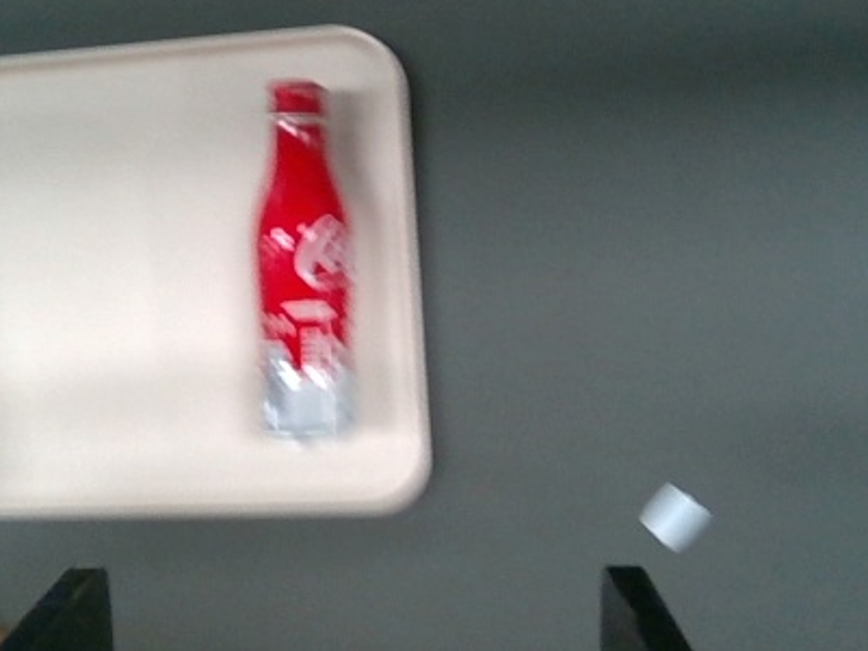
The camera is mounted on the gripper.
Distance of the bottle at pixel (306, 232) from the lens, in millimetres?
439 millimetres, roughly.

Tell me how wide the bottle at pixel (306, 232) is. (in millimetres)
About 50 millimetres across.

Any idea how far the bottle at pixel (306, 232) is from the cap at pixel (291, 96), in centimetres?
7 centimetres

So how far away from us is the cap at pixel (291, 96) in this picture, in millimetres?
Approximately 439 millimetres.

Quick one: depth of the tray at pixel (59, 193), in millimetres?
The depth is 481 millimetres.

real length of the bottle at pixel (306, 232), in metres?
Around 0.19 metres long.

